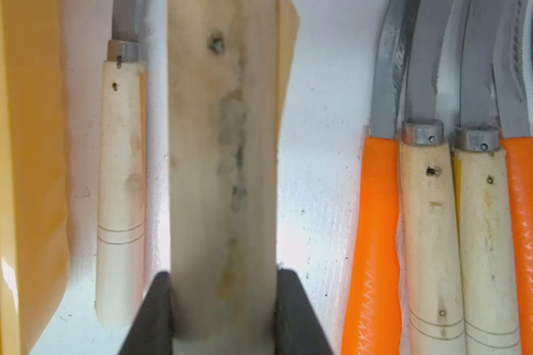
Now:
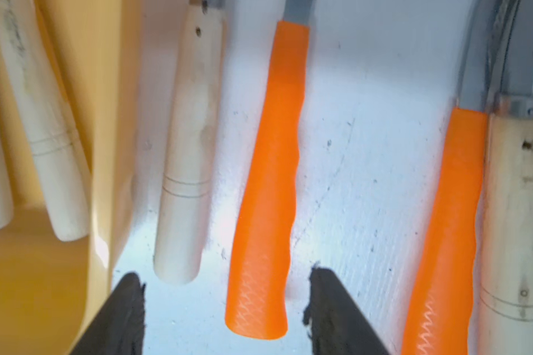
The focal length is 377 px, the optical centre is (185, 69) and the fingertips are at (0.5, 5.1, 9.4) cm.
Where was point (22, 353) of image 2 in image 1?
out of view
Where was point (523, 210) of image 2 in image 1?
[434, 233]
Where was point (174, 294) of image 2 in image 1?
[113, 337]
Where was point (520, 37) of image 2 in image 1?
[418, 67]
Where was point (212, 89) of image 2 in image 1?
[134, 139]
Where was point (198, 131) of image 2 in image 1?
[123, 180]
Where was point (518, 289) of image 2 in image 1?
[437, 310]
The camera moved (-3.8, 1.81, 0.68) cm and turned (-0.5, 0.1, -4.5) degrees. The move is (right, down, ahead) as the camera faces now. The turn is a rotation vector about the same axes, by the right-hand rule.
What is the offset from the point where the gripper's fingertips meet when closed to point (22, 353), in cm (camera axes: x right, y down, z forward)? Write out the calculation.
Same point in image 1: out of view, so can't triangulate
Depth by eye: about 15.7 cm
Right of the camera: about -6.9 cm
Down from the camera: about 11.0 cm
From the fingertips = (right, down, depth) - fingertips = (-6.9, 11.0, 15.7) - (0.5, 5.1, 9.4) = (-7.4, 5.9, 6.3) cm
Would closing now pinch that exact spot? no
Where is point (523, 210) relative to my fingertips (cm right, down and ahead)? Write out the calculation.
Same point in image 1: (434, 233)
Lens distortion: small
With the camera's turn undone = (434, 233) rotated by (0.5, -0.1, 4.5) degrees = (419, 248)
Disparity in x = 419 - 523 = -104 px
Pixels from centre = 419 - 185 = 234 px
Depth = (focal length * move right - pixels from centre * move ahead) / disparity = (377 * (-3.8) - 234 * 0.68) / (-104) = (-1432.6 - 159.12) / (-104) = -1591.72 / (-104) = 15.3 cm
Right of the camera: about 13.7 cm
Down from the camera: about 5.3 cm
From the fingertips = (right, down, depth) - fingertips = (13.7, 5.3, 15.3) - (0.5, 5.1, 9.4) = (13.2, 0.2, 5.9) cm
Would closing now pinch that exact spot? no
